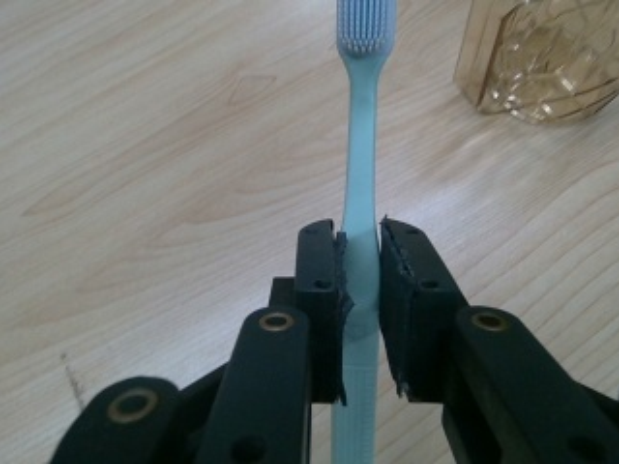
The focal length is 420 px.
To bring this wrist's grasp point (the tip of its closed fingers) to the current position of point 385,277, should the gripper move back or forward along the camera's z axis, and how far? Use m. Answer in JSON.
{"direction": "back", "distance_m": 0.018}

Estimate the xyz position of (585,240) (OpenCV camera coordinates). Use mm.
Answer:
(135, 4, 202)

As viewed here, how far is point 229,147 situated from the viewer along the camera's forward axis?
0.230 metres

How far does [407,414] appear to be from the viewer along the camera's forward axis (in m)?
0.180

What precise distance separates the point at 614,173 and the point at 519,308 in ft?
0.301

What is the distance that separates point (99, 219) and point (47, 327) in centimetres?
5.8

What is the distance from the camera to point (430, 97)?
0.771ft

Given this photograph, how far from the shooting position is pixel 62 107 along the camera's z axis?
0.805 ft

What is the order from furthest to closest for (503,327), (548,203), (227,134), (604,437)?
1. (227,134)
2. (548,203)
3. (503,327)
4. (604,437)

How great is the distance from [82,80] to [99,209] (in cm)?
9.0

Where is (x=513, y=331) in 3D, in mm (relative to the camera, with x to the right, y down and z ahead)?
(34, 16, 68)

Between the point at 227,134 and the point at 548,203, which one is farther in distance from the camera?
the point at 227,134

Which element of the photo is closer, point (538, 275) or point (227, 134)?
point (538, 275)

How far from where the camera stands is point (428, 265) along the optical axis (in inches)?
3.29

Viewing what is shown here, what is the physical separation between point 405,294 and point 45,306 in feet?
0.637

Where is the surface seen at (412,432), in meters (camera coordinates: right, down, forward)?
(0.044, 0.085, 0.178)

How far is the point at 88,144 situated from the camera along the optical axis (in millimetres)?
236

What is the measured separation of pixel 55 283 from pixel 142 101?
11.2 cm

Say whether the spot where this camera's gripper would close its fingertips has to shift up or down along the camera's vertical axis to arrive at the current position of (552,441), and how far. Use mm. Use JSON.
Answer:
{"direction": "down", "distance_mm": 18}

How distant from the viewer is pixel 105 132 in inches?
9.36

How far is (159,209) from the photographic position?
0.219 meters

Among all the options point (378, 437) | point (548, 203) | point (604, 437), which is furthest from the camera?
point (548, 203)

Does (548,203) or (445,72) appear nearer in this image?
(548,203)

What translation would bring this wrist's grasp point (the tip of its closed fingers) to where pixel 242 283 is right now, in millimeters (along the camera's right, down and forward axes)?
(-44, 18, 91)

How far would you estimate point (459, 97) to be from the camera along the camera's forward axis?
9.21 inches

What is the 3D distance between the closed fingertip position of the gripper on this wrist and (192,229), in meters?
0.125

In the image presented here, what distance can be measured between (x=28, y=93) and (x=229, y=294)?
17.9 cm
